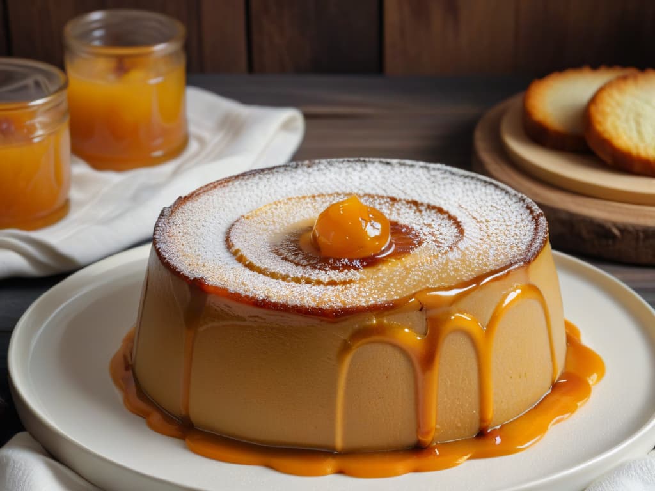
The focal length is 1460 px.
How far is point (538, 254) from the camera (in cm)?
59.8
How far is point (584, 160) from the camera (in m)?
0.801
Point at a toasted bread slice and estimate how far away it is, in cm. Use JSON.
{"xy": [564, 106], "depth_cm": 84.5}
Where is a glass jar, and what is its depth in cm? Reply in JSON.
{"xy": [126, 87], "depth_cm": 84.0}
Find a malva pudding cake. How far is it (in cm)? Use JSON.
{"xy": [347, 309], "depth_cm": 56.0}
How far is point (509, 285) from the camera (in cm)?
58.5
